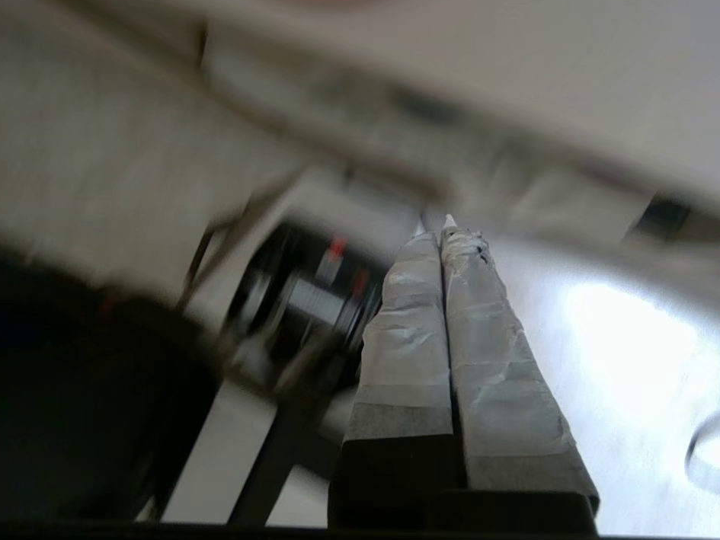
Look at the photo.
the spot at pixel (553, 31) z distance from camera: 265 millimeters.
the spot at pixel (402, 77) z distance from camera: 290 millimeters.
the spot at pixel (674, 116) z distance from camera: 252 millimeters.
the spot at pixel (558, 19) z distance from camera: 264 millimeters.
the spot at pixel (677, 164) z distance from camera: 254 millimeters.
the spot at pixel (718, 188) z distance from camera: 250 millimeters.
